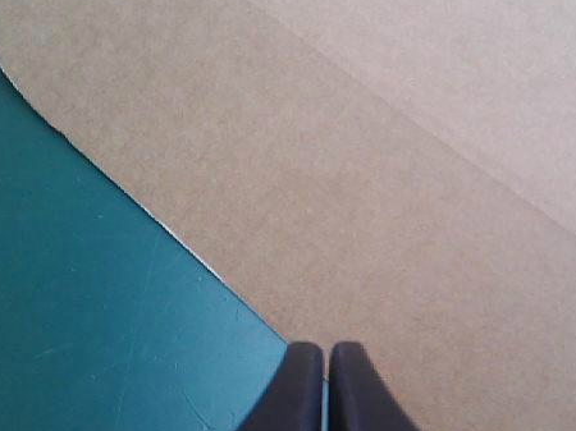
What's the range from the camera to the point at 82,214? I need it in cm. Answer in JSON. -> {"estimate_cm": 27.4}
Straight-line distance, the point at 302,134 to the point at 82,214? I need it in cm. Answer in JSON. -> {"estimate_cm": 10.0}
Quick one: depth of the point at 272,175? I need it in cm. Answer in JSON. -> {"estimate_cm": 27.4}
Compute the depth of the point at 149,115 in camera coordinates. I need it in cm. Answer in JSON. -> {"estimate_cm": 29.2}
what depth is the point at 428,45 at
I need it in cm. Answer in JSON. -> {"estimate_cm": 29.5}
Checking: how far is the point at 361,74 from my camera right now? I need it in cm. Answer in JSON. -> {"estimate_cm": 29.1}
is the point at 351,23 further away than 47 cm from cam
Answer in JSON. -> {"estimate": false}
The point at 302,134 is how far from the camera? I need it in cm. Answer in JSON. -> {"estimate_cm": 28.1}
